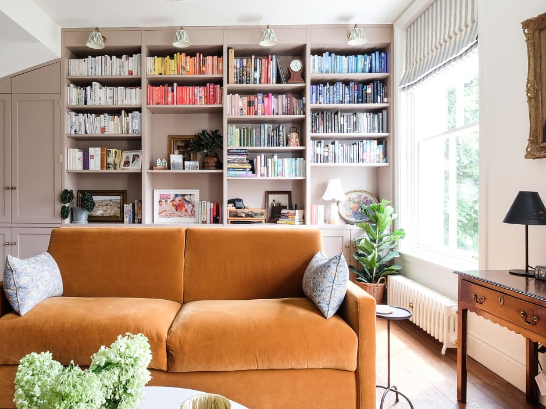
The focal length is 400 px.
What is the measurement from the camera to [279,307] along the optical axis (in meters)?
2.12

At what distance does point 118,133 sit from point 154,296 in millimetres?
2400

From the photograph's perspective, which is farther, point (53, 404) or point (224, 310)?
point (224, 310)

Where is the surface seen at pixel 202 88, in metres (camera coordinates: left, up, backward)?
(0.76, 1.23, -4.28)

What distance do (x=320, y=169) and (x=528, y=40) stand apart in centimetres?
245

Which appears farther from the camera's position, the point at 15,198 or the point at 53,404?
the point at 15,198

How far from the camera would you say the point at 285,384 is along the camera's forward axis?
1.89m

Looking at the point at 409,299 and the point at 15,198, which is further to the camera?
the point at 15,198

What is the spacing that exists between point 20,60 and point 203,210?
2.43m

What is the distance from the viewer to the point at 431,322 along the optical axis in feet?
10.1

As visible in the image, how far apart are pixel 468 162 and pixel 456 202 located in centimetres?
36

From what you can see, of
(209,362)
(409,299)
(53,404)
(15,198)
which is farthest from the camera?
(15,198)

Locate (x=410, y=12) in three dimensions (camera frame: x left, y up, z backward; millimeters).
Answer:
(-1274, 1797, -3947)

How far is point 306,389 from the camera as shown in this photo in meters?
1.89

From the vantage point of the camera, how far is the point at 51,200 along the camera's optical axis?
4178 mm

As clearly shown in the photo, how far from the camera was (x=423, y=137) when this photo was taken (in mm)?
3903

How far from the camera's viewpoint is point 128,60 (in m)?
4.27

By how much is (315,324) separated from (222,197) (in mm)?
2775

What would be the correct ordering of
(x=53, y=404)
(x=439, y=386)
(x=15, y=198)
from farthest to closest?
1. (x=15, y=198)
2. (x=439, y=386)
3. (x=53, y=404)

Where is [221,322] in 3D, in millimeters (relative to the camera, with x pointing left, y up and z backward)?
(254, -581, -1921)

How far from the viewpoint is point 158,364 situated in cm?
183

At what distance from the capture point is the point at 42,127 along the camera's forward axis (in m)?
4.19

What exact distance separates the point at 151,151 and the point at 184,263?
7.58ft
